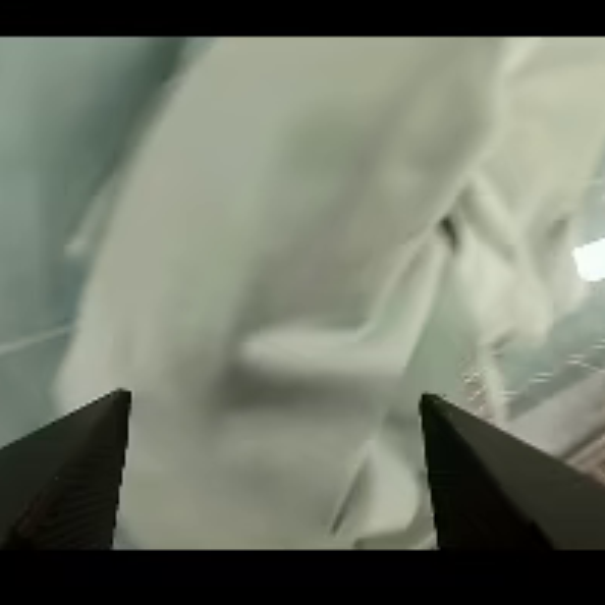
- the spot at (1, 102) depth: 21.3 centimeters.
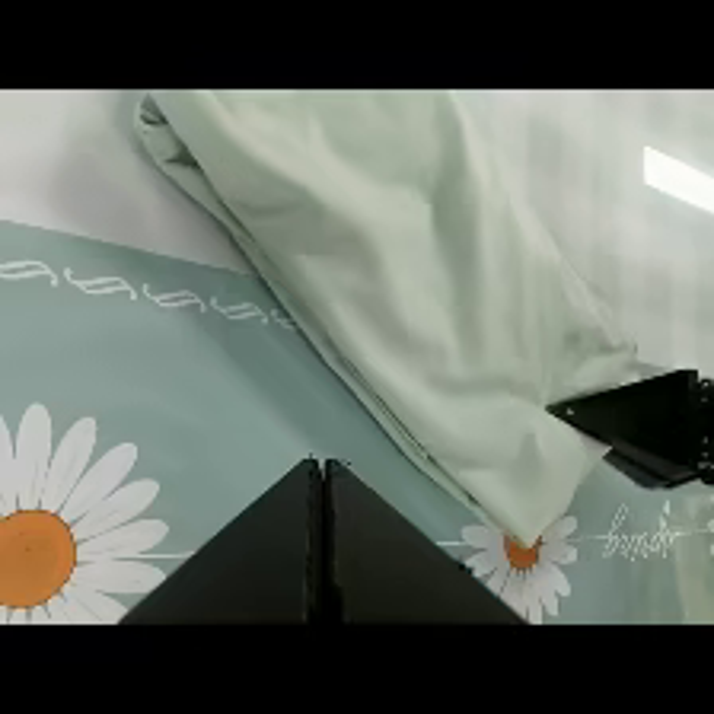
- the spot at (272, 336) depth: 38.6 centimeters.
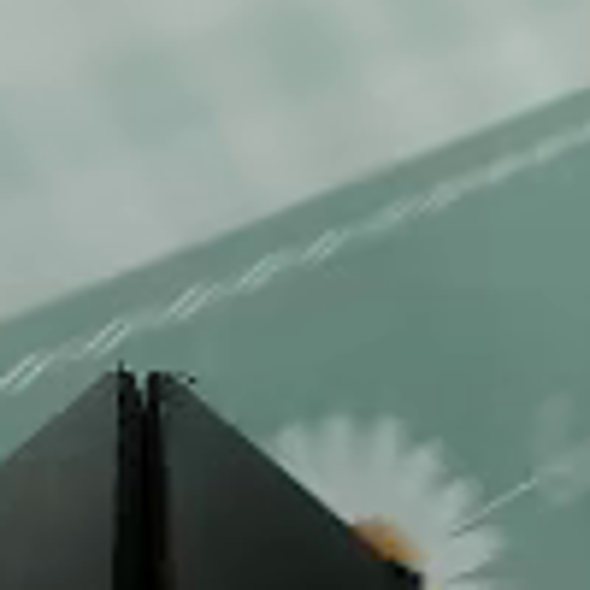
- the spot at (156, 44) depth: 55.4 centimeters.
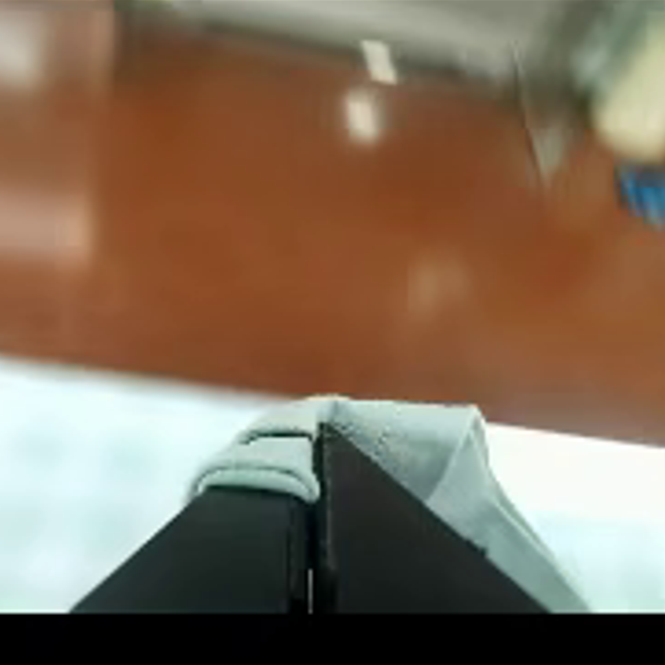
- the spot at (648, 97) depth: 149.3 centimeters.
